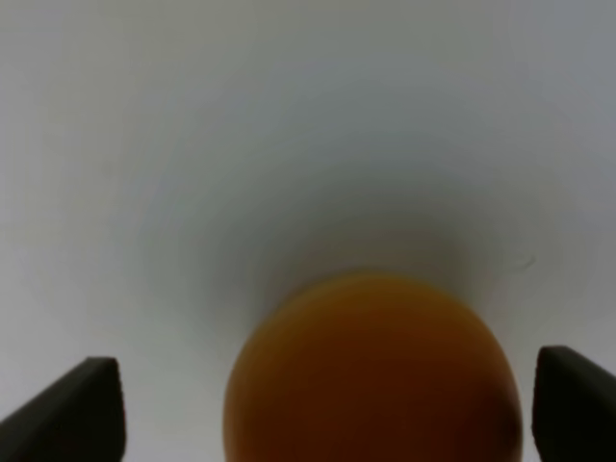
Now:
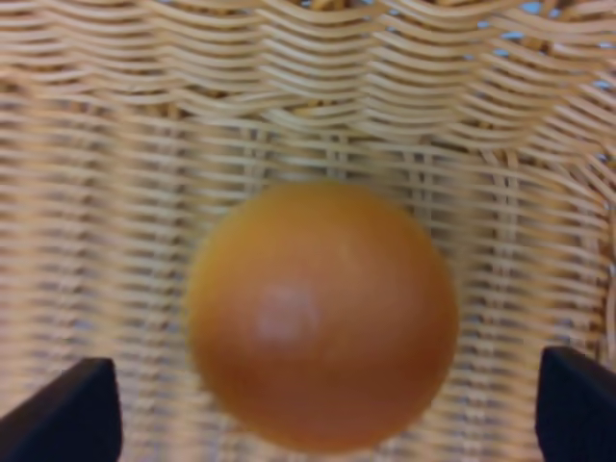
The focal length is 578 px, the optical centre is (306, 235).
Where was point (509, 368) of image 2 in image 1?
out of view
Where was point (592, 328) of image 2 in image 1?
out of view
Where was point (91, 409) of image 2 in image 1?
on the gripper
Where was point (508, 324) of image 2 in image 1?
out of view
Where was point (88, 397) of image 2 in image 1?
on the gripper
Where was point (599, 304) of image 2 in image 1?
out of view
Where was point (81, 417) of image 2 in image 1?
on the gripper
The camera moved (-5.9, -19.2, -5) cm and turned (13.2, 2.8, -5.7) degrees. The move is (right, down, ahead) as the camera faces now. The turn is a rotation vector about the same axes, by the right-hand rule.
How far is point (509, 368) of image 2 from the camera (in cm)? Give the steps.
Match in image 1: out of view, so can't triangulate
Depth ≈ 17.8 cm
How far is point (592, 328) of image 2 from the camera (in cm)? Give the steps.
Match in image 1: out of view, so can't triangulate
Depth ≈ 17.9 cm
